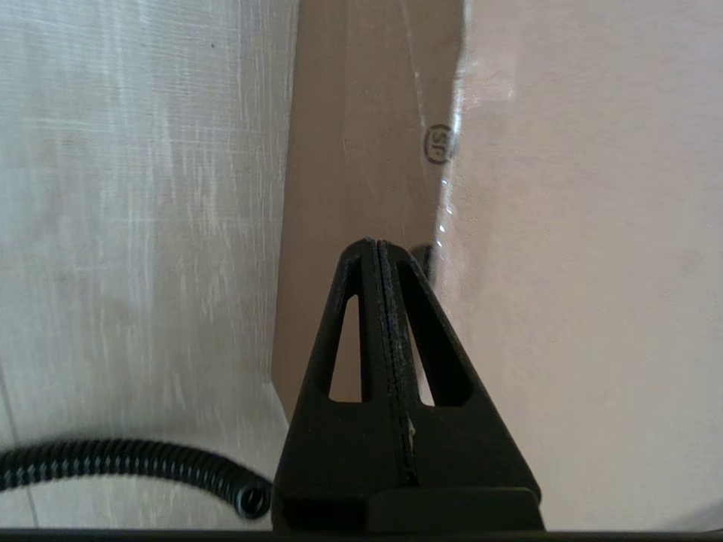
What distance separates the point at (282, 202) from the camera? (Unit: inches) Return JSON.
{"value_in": 11.1}
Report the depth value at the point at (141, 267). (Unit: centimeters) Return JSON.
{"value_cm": 26.8}
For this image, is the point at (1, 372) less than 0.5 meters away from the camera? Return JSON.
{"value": true}
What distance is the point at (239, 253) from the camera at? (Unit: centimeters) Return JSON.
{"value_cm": 28.6}
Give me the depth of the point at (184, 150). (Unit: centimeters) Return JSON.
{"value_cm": 24.7}
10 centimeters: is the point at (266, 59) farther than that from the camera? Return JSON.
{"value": true}
